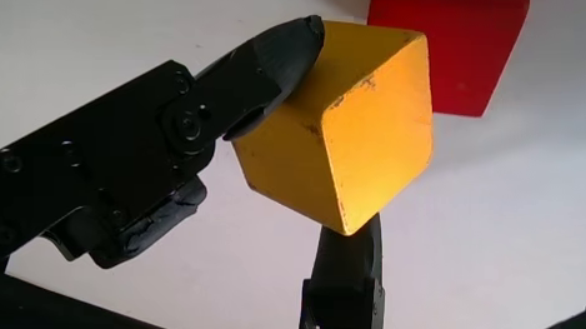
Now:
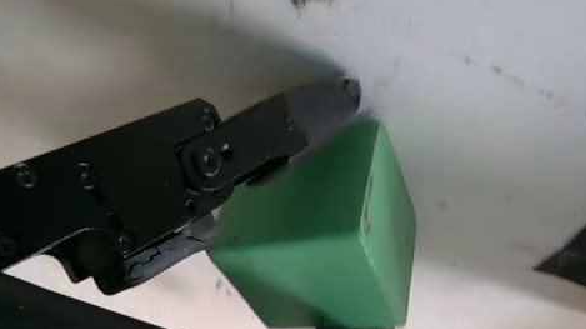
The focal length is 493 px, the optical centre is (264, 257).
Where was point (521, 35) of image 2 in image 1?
out of view
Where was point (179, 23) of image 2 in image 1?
out of view
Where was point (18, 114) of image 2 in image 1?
out of view
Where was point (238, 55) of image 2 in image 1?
out of view
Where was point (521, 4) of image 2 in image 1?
out of view
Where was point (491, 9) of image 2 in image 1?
out of view
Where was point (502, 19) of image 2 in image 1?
out of view
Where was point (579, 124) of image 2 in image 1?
out of view
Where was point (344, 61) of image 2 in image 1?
out of view
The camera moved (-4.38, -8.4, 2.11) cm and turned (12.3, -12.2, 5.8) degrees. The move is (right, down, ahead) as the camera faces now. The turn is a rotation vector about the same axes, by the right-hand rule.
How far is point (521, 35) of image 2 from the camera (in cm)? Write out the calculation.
In image 1: out of view, so can't triangulate
Depth by eye: about 12.1 cm
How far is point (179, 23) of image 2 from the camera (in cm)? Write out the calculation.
In image 1: out of view, so can't triangulate
Depth by eye: about 14.4 cm
